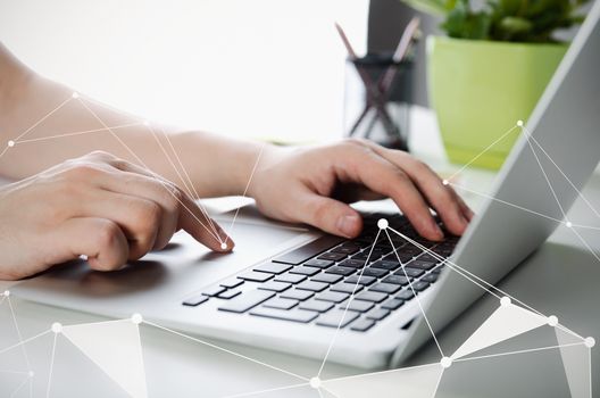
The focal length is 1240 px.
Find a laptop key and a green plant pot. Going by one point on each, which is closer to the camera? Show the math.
Laptop key: pixel (309, 250), depth ≈ 86.0 cm
Green plant pot: pixel (485, 93), depth ≈ 125.7 cm
Comparison: 86.0 < 125.7
Closer to the camera: laptop key
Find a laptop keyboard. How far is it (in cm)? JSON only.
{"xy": [335, 280], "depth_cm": 77.7}
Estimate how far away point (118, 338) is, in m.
0.71
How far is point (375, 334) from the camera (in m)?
0.69
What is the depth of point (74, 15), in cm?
162.8
